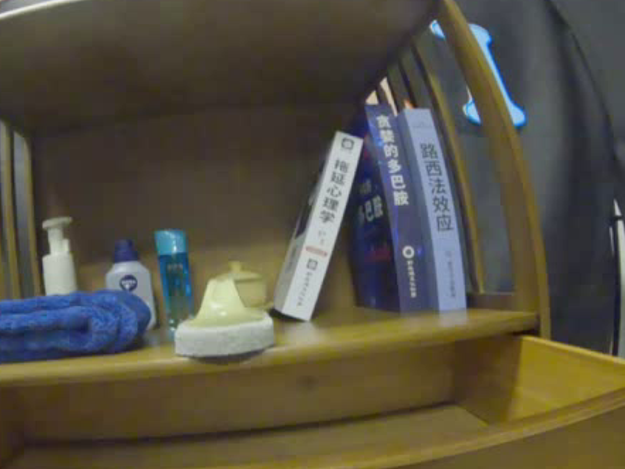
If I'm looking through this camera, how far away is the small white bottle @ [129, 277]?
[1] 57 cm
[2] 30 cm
1
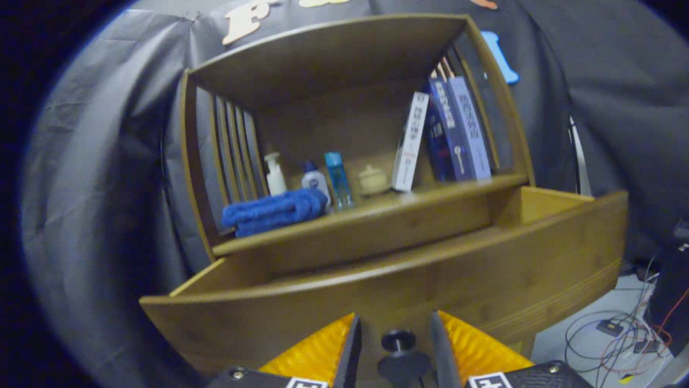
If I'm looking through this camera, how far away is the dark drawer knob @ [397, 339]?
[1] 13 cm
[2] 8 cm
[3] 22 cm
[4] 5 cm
1
